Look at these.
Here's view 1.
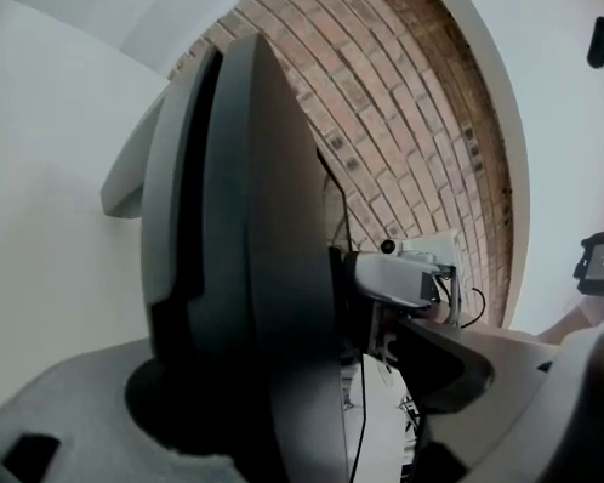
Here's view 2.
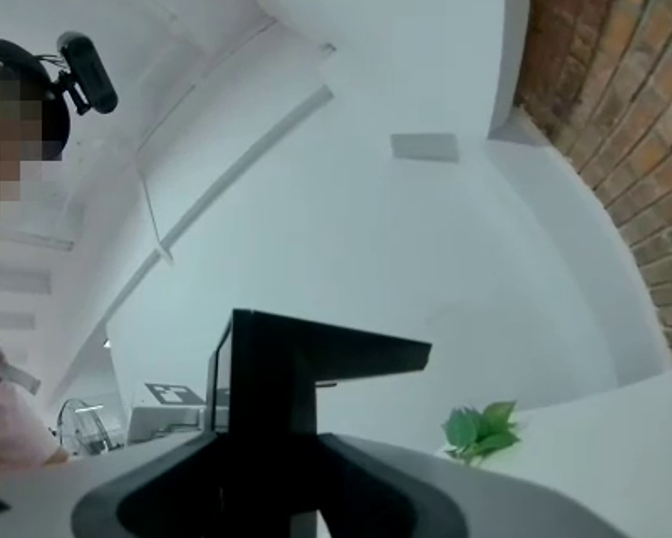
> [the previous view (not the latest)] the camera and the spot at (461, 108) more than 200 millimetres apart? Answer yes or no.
yes
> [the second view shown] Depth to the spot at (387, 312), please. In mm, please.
880 millimetres or so.
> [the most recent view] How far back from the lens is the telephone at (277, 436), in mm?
It's about 84 millimetres away.
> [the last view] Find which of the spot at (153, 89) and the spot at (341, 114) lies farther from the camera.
The spot at (153, 89).
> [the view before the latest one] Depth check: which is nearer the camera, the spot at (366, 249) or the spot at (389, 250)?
The spot at (389, 250), by the look of it.
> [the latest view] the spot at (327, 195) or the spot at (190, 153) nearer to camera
Going with the spot at (327, 195).
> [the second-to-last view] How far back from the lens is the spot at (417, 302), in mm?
About 127 millimetres from the camera.
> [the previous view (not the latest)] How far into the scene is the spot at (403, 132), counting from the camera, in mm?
About 442 millimetres from the camera.
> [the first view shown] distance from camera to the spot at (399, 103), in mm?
Close to 398 millimetres.
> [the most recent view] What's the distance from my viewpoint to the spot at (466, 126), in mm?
Looks like 777 millimetres.
